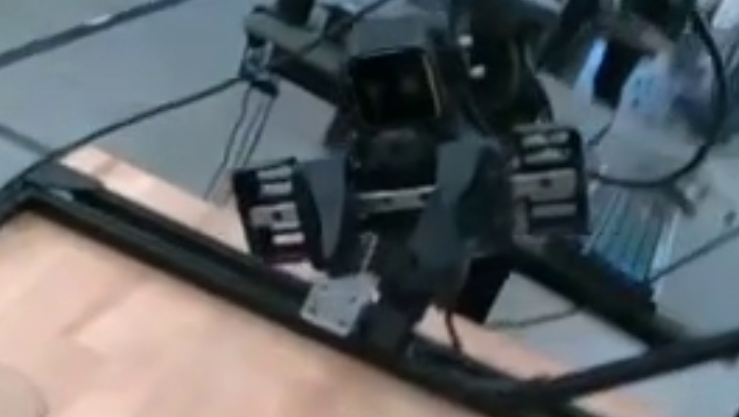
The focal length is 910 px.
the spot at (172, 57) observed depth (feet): 13.0
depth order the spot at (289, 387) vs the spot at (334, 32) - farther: spot at (334, 32)
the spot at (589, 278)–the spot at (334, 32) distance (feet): 1.6
